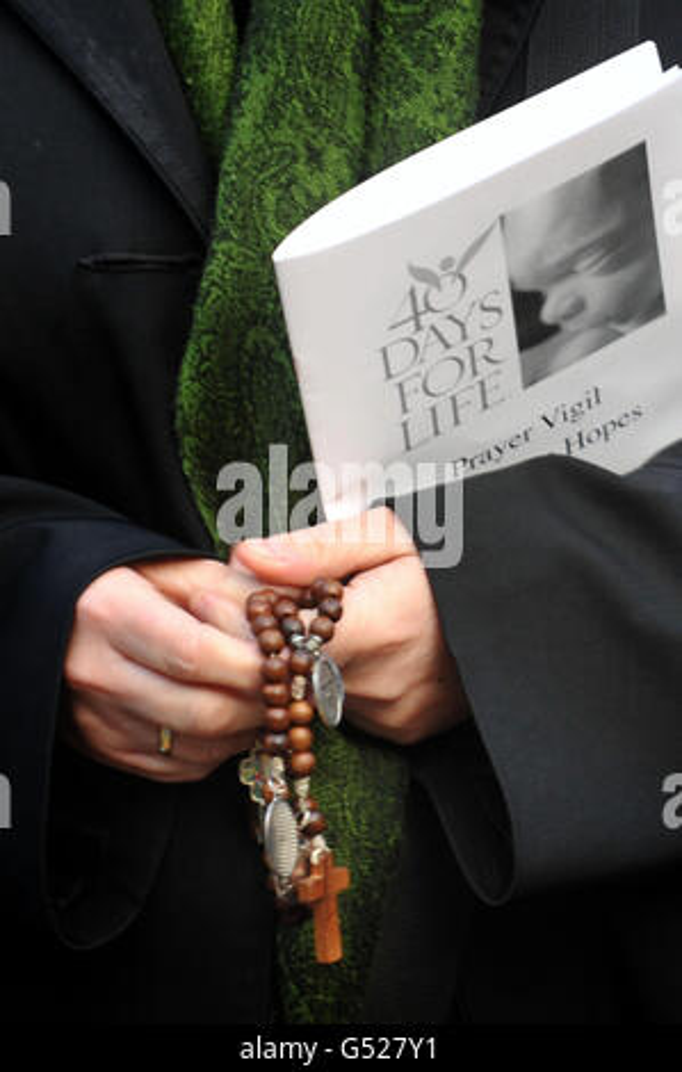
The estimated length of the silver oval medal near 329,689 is 0.025 meters.
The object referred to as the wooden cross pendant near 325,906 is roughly 0.039 meters long.
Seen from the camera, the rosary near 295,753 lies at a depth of 0.551 meters.
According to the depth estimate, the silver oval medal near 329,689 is 0.544 meters from the camera.
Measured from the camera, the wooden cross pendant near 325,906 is 0.577 meters away.
